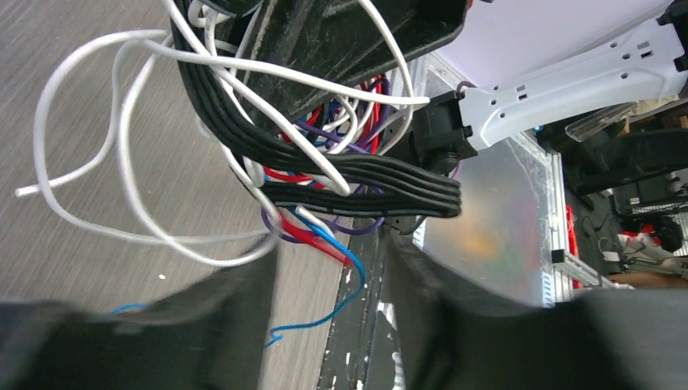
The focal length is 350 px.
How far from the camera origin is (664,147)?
2105 mm

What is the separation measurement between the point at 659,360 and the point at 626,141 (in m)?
2.843

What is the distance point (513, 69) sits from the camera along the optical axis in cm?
69.5

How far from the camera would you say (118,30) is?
0.363 metres

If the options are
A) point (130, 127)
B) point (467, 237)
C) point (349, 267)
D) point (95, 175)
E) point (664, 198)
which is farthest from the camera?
point (664, 198)

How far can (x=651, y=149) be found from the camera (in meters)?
2.131

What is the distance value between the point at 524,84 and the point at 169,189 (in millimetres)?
386

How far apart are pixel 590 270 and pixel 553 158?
297mm

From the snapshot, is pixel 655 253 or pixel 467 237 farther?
pixel 655 253

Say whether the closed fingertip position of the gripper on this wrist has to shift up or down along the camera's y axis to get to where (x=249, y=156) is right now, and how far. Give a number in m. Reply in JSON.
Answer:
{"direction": "up", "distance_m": 0.029}

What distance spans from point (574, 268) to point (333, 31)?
2.787 ft

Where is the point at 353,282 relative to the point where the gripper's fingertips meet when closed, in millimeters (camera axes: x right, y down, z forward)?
(15, 91, 295)

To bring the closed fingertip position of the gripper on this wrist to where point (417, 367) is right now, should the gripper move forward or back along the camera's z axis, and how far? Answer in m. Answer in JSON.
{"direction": "back", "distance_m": 0.058}

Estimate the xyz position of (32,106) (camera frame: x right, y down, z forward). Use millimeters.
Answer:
(-272, -77, 302)

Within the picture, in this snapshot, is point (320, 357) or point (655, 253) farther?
point (655, 253)

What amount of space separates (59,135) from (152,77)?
10.7 centimetres

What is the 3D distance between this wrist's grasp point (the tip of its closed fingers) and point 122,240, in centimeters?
25.8

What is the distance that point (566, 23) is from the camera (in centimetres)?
59.4

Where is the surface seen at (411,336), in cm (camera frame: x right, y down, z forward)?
(1.9, 3.9, 9.7)

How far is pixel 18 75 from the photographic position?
30.4 centimetres

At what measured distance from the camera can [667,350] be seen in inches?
1.23

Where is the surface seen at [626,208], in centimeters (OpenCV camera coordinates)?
(291.7, 13.0, 357.8)

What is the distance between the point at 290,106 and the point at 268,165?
1.8 centimetres

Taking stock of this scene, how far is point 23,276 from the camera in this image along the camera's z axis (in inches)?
10.62

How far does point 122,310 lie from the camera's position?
299 millimetres

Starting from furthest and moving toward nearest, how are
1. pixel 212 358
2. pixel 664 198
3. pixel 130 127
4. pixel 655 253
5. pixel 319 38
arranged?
pixel 664 198
pixel 655 253
pixel 130 127
pixel 319 38
pixel 212 358

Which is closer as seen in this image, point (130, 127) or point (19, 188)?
point (19, 188)
